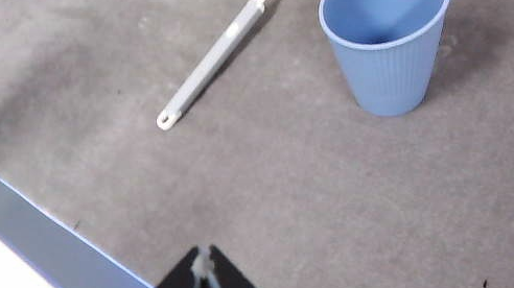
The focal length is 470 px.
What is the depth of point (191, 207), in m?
0.42
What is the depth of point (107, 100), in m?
0.52
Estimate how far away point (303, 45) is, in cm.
45.5
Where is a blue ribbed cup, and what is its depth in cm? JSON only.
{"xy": [382, 7], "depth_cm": 35.4}
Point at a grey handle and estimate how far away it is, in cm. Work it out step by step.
Pixel: (251, 13)
Edge pixels: (160, 127), (260, 1)
Apparent size = sqrt((260 - 160)^2 + (127 - 1)^2) = 161 px
Real size: about 16.1 cm
Distance = focal length * real size / apparent size = 470 * 16.1 / 161 = 47.0 cm
